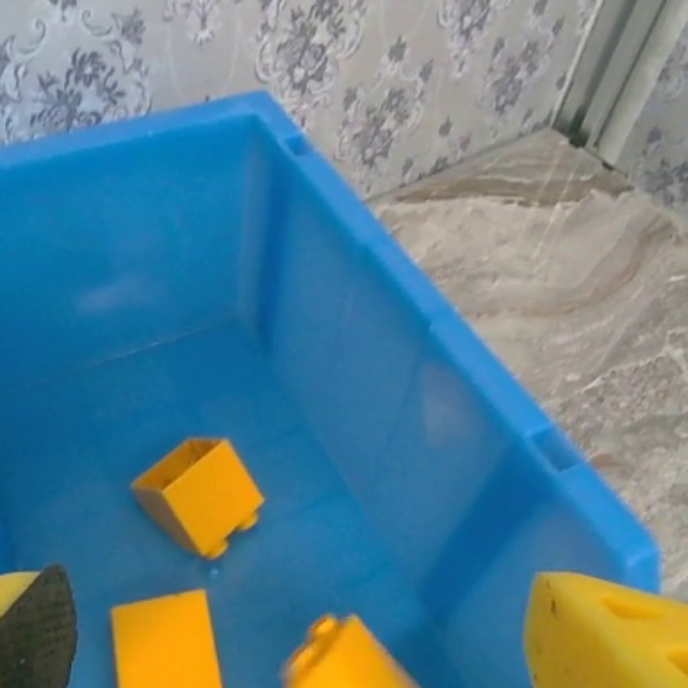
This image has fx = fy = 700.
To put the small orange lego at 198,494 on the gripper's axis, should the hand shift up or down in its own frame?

Down.

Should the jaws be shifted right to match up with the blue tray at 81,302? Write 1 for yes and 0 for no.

0

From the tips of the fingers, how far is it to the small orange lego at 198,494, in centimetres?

15.9cm.

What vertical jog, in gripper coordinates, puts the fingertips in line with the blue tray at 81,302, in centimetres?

Down 3.3cm.

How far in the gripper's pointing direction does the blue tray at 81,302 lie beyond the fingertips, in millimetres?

193mm.

